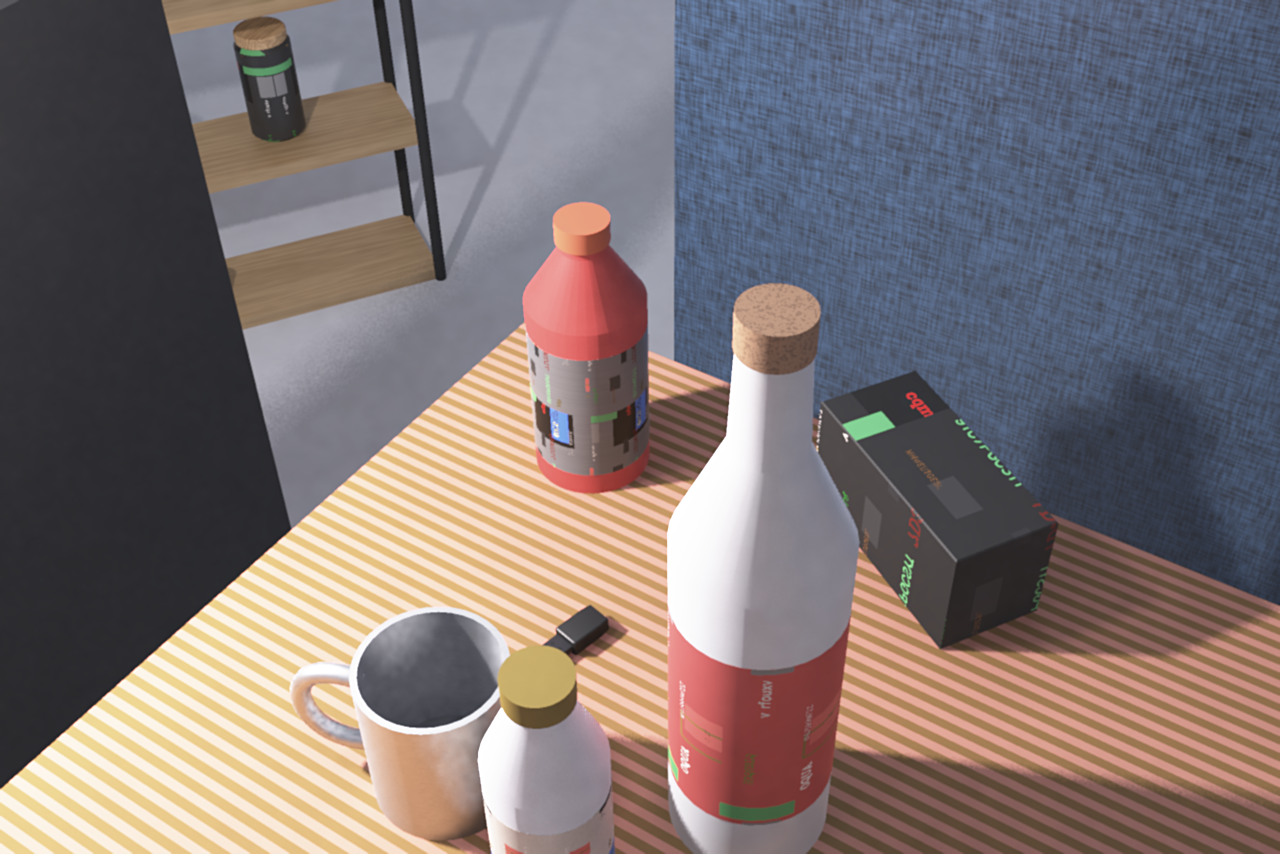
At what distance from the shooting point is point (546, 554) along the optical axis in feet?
2.78

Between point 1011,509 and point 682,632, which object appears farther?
point 1011,509

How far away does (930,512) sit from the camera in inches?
30.36

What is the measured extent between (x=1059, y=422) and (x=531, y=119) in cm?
162.4

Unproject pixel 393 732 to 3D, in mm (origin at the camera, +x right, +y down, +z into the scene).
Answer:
(-108, 134, 659)

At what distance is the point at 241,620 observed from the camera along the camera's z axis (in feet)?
2.67

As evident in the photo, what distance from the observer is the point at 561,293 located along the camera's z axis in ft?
2.63

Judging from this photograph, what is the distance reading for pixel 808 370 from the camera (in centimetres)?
53.0

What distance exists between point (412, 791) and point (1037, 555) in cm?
33.6

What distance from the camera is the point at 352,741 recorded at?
0.73 meters

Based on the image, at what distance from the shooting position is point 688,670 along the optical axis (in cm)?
62.0

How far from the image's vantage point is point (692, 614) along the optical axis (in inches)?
23.38

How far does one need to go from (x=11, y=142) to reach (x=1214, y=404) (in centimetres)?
81.5

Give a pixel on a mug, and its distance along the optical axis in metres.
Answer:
[420, 691], 0.743 metres

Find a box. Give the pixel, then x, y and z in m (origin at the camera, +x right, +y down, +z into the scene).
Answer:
(935,508), at (0.152, 0.042, 0.773)

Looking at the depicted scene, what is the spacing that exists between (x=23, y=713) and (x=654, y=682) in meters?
0.67

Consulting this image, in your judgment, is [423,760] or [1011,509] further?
[1011,509]

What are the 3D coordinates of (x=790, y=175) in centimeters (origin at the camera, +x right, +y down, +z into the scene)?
(10.7, -17.9, 107.2)

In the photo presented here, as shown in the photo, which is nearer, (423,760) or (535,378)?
(423,760)
